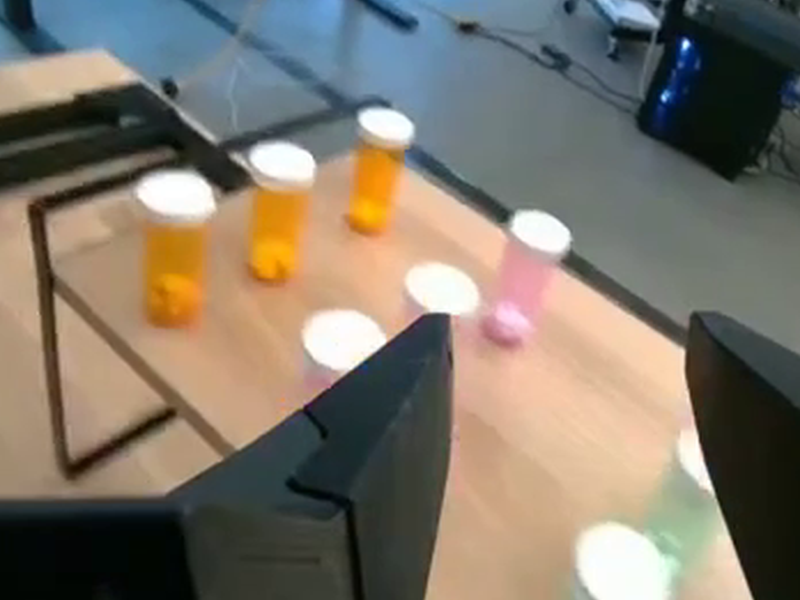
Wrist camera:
Is the white cap seen at 171,191 left or right of the robot hand?
[1] right
[2] left
[2]
Along the line the hand is pointing, how far ahead of the fingertips does the pink bottle seen at 539,237 lie?
[1] 199mm
[2] 72mm
[3] 331mm
[4] 119mm
[1]
